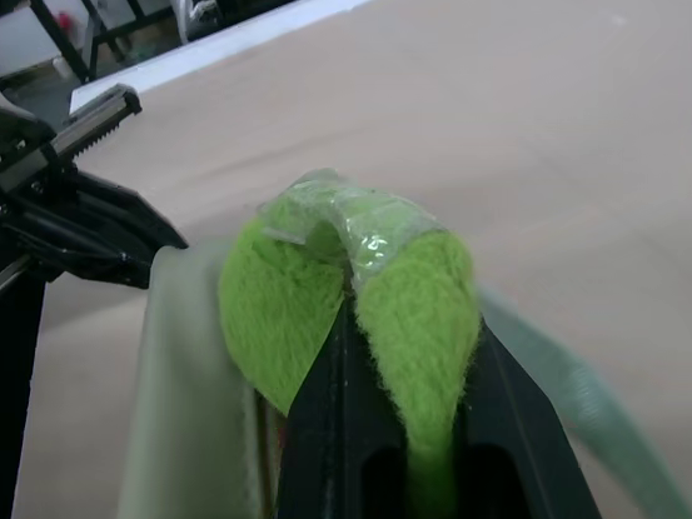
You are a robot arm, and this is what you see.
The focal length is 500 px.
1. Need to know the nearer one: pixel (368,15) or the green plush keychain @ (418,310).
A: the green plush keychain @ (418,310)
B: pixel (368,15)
A
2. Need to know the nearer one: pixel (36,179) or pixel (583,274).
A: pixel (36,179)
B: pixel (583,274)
A
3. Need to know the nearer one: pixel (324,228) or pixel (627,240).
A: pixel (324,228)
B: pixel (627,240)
A
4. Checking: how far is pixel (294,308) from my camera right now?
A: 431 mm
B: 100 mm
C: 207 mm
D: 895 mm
B
